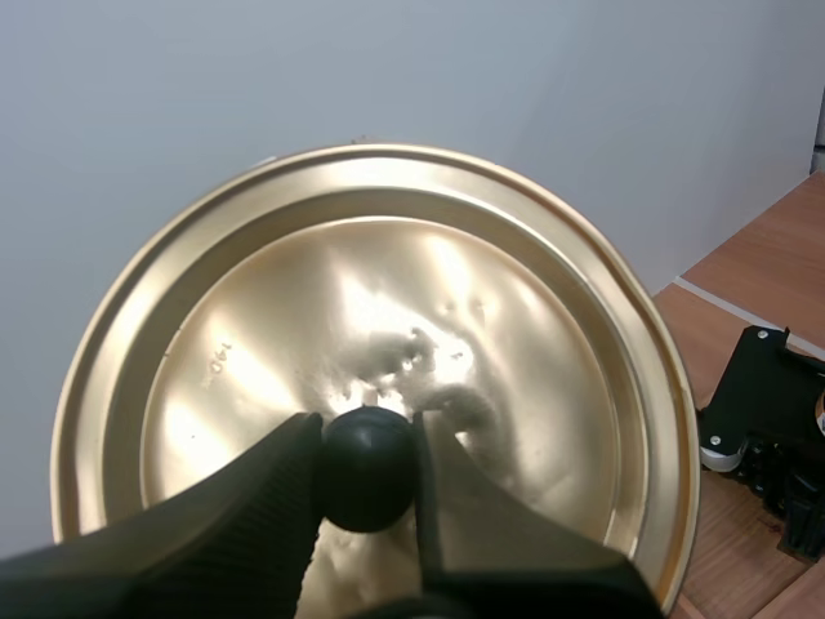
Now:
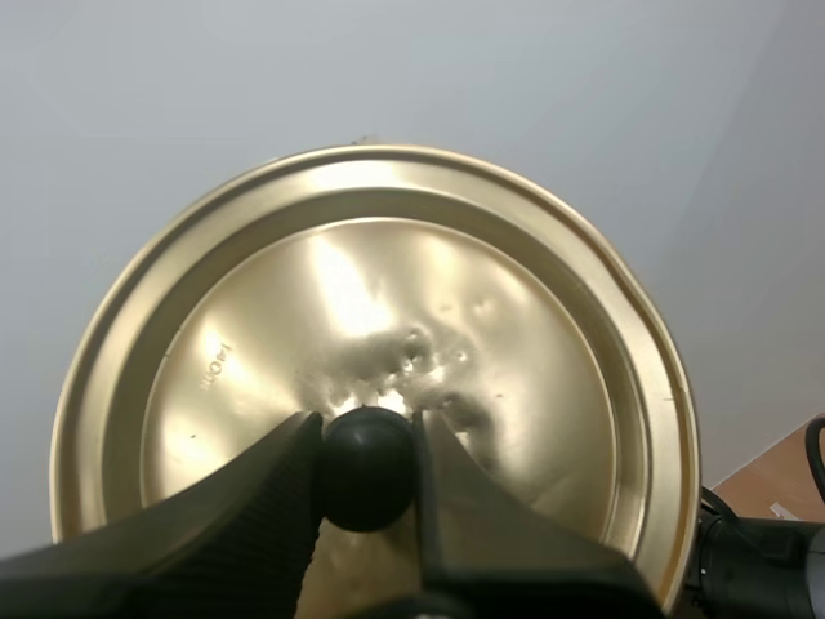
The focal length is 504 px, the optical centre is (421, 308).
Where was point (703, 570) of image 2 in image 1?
hidden
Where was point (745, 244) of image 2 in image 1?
[622, 98]
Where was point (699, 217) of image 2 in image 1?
[579, 55]
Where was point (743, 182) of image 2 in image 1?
[630, 17]
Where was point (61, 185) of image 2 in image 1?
out of view
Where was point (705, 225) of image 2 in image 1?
[585, 67]
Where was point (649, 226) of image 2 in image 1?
[523, 58]
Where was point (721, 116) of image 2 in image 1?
out of view
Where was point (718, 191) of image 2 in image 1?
[603, 24]
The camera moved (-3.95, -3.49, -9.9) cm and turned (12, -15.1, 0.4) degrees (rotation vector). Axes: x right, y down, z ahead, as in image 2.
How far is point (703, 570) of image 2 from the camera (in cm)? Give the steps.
In image 1: hidden, so can't triangulate
Depth ~ 24.6 cm
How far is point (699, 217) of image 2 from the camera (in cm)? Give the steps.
In image 1: (579, 55)
Lens distortion: small
Without the rotation = (579, 55) rotated by (-12, 15.1, -0.4) degrees = (719, 153)
Disparity in y = 153 - 217 = -64 px
Pixels from centre = 153 - 308 = -155 px
Depth = (focal length * move down - pixels from centre * move ahead) / disparity = (504 * (-3.49) - (-155) * (-9.9)) / (-64) = (-1758.96 - 1534.5) / (-64) = -3293.46 / (-64) = 51.5 cm
